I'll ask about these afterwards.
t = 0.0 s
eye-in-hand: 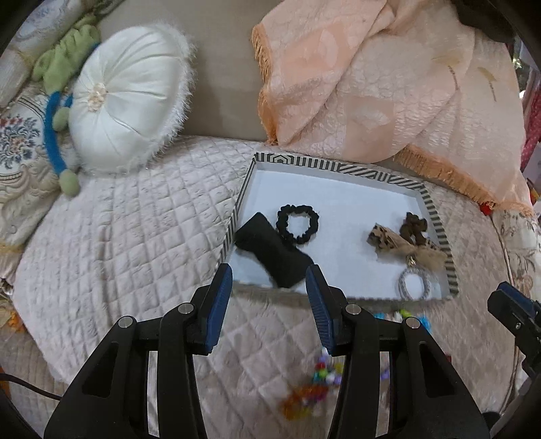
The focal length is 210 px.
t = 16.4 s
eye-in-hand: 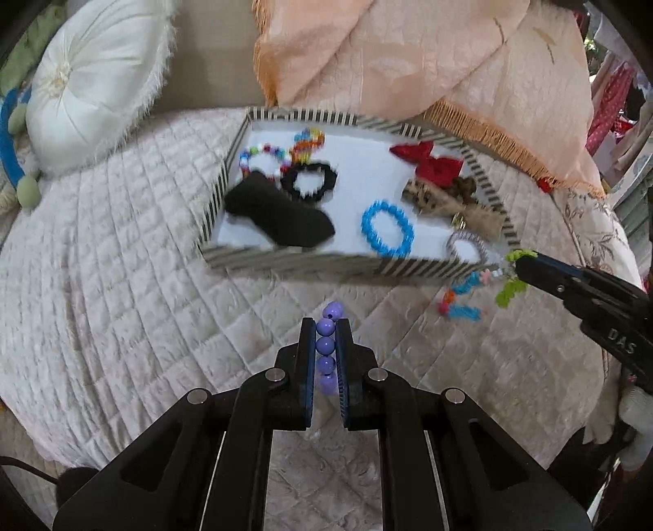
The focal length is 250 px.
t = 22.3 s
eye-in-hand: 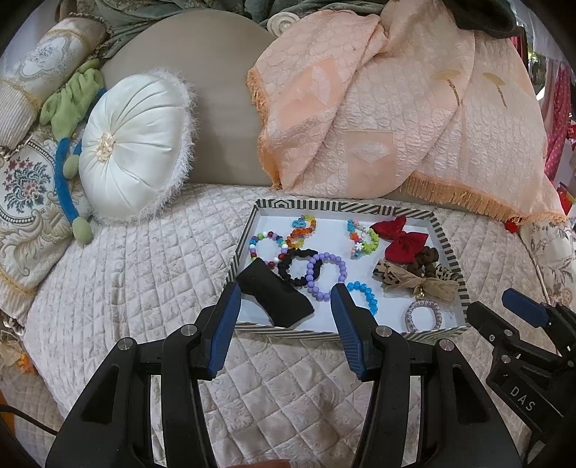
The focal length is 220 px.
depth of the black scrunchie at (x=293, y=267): 320 mm
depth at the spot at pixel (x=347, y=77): 327 mm
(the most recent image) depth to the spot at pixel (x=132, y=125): 340 mm
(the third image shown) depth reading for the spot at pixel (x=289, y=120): 363 mm
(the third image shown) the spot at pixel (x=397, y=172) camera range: 372 mm
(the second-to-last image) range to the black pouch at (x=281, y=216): 199 mm
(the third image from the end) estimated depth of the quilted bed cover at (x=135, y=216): 301 mm
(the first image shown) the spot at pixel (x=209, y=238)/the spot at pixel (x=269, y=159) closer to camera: The spot at pixel (x=209, y=238)
